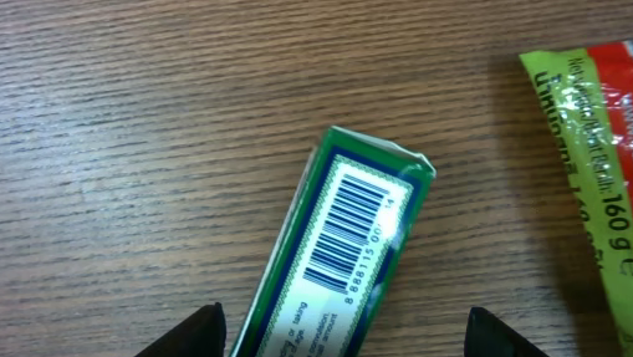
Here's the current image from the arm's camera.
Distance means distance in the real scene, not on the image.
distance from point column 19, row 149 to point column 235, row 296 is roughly 3.2 in
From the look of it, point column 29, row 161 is 5.1 in from the camera.
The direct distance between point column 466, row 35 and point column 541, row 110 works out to 1.2 in.
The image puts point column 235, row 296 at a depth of 4.8 in.
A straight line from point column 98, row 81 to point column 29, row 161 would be 1.3 in long.
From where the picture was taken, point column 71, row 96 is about 5.0 in away.
